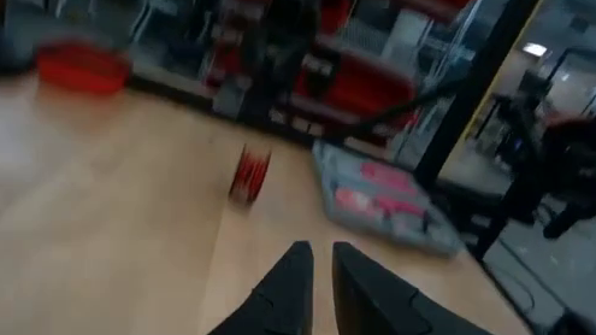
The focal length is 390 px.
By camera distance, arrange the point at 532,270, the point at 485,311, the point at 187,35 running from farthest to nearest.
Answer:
the point at 187,35
the point at 532,270
the point at 485,311

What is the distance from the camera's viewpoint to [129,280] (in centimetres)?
30.1

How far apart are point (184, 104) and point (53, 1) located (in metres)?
4.700

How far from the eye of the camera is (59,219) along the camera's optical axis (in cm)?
33.1

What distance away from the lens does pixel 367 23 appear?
7.687 ft

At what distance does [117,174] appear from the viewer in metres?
0.433

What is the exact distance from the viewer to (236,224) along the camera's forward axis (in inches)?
16.98

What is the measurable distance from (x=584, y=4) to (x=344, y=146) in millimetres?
5621

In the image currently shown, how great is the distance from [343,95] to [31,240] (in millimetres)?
1908

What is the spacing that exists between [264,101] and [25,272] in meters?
0.519

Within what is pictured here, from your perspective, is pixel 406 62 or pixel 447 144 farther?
pixel 406 62

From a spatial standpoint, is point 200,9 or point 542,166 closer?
point 542,166

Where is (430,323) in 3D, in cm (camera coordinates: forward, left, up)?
(6.1, -2.1, -2.5)

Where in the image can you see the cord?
[251,171]

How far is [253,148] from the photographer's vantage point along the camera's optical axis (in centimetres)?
65.8

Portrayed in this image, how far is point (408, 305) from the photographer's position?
67 mm

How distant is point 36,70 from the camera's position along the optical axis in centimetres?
61.4

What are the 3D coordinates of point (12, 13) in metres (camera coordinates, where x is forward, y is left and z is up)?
(1.461, 1.082, 0.582)
